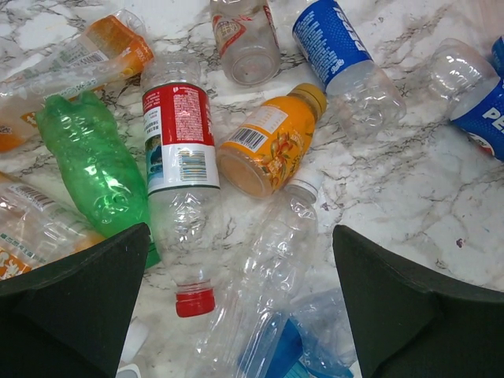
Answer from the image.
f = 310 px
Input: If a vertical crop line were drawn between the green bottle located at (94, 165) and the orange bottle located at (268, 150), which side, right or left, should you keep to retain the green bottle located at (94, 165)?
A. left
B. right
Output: A
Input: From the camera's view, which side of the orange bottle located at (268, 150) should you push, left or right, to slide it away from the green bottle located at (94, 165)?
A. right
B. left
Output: B
